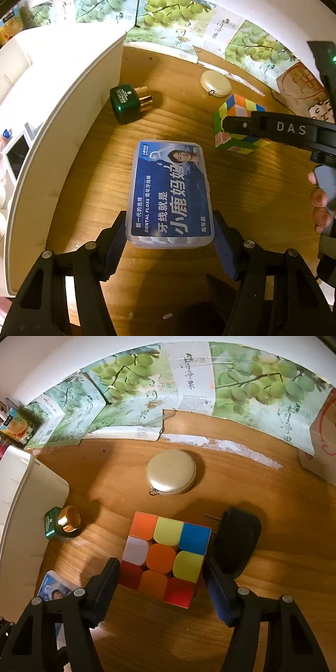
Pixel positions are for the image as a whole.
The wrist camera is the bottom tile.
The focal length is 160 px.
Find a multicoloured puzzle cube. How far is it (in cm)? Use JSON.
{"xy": [166, 557], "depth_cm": 9.8}
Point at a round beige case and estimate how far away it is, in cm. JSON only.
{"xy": [171, 473], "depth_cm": 15.7}
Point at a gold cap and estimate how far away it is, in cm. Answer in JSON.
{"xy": [62, 522], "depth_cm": 15.9}
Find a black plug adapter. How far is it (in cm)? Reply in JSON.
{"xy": [238, 540], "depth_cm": 11.8}
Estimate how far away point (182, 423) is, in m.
0.187
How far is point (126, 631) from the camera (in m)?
0.145
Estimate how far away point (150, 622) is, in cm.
14.2
